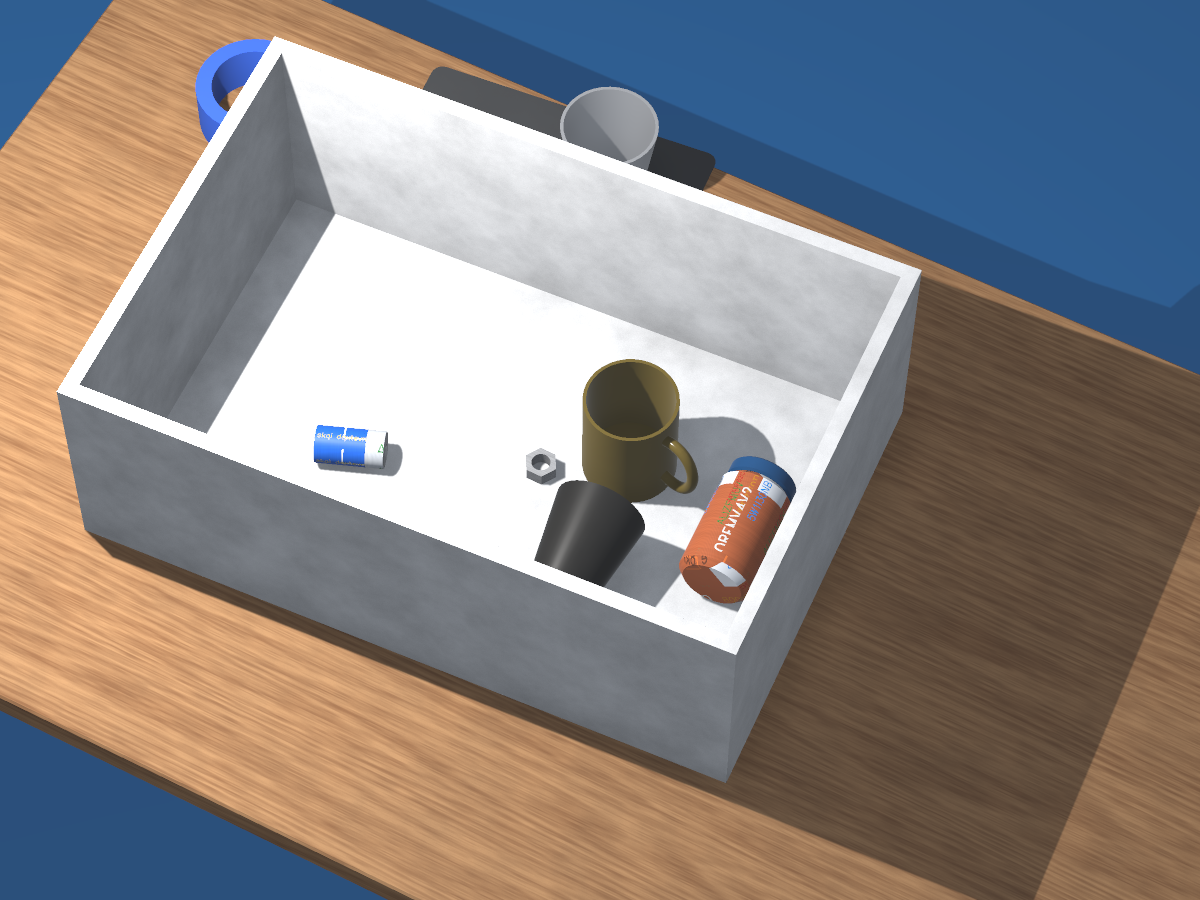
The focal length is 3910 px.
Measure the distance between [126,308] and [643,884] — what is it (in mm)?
637

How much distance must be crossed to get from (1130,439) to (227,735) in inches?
32.70

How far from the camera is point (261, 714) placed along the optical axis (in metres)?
3.279

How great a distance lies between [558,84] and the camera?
4.816 meters

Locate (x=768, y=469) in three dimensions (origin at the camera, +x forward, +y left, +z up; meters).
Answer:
(3.333, -0.144, -0.017)

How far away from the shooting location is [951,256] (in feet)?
15.368

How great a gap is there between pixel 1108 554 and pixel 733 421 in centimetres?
34.7

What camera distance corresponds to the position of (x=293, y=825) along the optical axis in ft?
10.579

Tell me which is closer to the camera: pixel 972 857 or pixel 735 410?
pixel 972 857

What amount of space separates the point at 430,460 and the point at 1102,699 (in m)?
0.616

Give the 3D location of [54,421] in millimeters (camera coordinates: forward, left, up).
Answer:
(3430, 478, 25)

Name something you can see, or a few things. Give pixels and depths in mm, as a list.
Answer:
- jar (737, 529): 3299 mm
- nut (538, 458): 3403 mm

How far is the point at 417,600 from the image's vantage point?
321.6 cm

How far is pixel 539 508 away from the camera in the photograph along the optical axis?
338.4 cm

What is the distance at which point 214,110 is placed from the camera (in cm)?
355.1

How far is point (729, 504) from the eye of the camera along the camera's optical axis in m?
3.313

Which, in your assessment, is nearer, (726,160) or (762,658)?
(762,658)

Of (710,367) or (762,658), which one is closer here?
(762,658)
